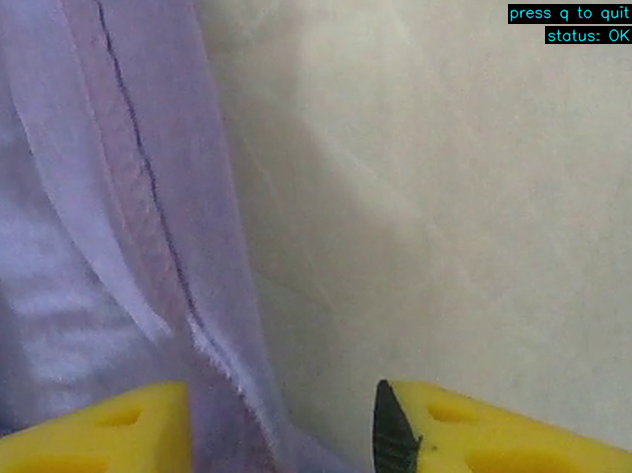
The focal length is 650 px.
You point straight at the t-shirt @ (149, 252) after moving 21 mm to the left and 15 mm up.
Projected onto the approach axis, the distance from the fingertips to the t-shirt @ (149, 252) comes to 20 mm.
